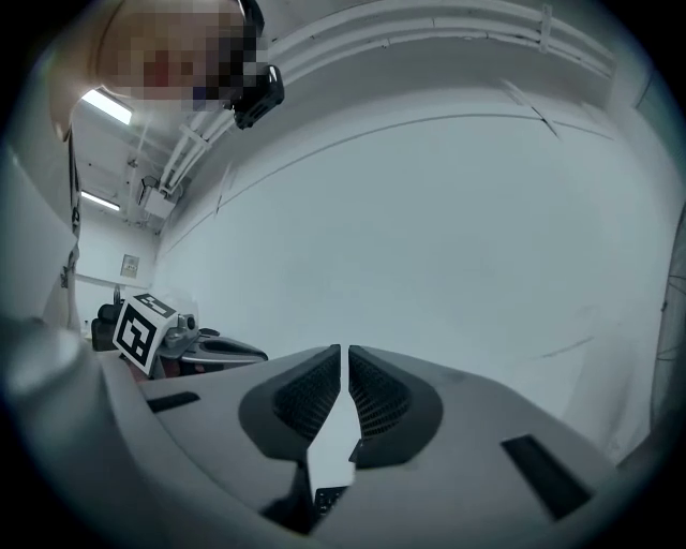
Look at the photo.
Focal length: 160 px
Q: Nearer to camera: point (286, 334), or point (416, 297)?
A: point (416, 297)
